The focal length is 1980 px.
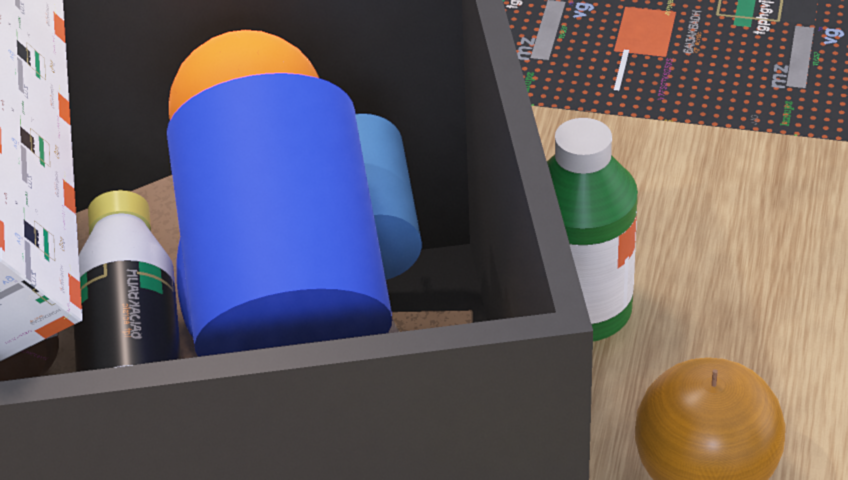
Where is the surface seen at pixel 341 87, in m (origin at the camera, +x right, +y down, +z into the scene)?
(-0.045, -0.083, 1.080)

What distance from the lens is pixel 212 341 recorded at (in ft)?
2.85

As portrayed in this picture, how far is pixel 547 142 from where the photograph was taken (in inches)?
48.90

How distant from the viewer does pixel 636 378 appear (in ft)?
3.59

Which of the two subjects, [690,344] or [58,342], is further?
[690,344]

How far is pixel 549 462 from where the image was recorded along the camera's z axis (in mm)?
871

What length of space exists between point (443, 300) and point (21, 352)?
11.59 inches

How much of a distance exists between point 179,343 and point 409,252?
0.392 feet

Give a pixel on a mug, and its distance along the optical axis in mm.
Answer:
(274,217), 855 mm

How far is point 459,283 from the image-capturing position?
1.15 m

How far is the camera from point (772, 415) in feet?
3.26

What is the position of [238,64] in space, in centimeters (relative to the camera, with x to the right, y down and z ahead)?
(-8.9, -8.4, 95.1)

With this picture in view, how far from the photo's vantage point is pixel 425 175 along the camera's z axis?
3.714 ft

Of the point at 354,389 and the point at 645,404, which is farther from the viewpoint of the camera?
the point at 645,404

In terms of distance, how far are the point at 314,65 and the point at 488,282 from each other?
153 millimetres

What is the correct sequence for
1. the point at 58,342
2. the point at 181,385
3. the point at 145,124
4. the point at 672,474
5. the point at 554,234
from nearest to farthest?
the point at 181,385 → the point at 554,234 → the point at 58,342 → the point at 672,474 → the point at 145,124

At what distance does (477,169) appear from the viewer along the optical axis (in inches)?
42.43

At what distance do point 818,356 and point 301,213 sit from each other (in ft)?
1.22
